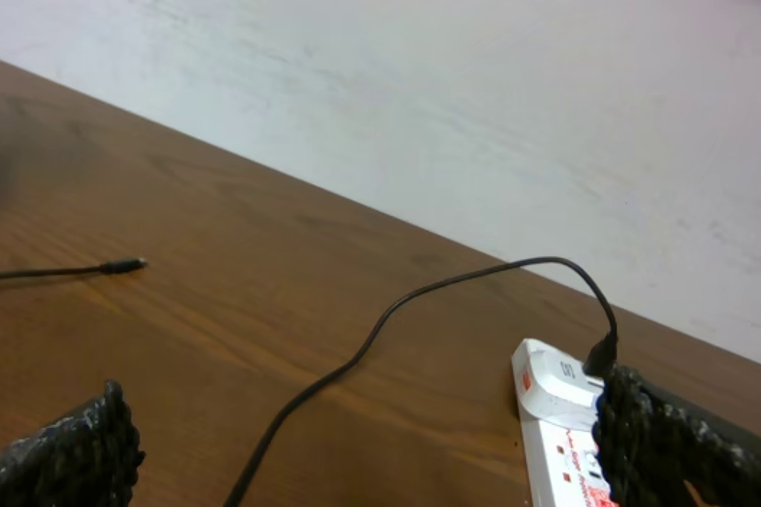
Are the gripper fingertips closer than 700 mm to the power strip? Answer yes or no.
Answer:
Yes.
